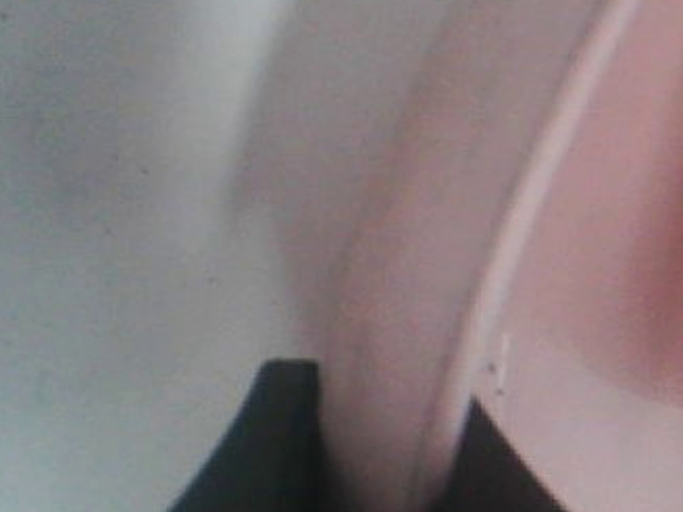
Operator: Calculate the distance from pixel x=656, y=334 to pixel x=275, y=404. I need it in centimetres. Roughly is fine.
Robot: 7 centimetres
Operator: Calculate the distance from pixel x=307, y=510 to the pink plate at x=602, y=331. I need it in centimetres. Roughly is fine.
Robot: 6 centimetres
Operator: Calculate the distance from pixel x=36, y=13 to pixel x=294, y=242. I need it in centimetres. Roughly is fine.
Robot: 6 centimetres
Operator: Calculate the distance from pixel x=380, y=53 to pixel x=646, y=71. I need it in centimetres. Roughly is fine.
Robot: 5 centimetres
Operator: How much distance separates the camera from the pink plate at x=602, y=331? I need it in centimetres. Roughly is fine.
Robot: 14 centimetres
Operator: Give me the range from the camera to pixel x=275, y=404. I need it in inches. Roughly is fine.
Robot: 4 inches
